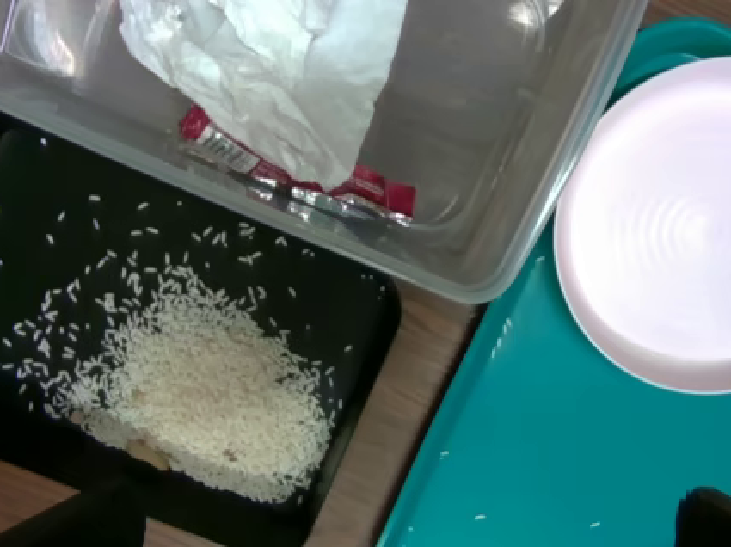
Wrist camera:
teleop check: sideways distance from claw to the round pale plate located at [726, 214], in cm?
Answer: right: 18.4cm
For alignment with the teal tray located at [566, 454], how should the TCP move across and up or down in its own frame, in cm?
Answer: right: 9.8cm / down: 16.5cm
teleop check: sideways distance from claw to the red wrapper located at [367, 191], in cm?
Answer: left: 2.3cm
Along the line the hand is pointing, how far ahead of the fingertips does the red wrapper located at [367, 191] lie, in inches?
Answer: 8.5in
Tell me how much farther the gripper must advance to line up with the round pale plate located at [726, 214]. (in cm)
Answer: 24.7cm
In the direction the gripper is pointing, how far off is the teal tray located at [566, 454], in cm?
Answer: 20.7cm
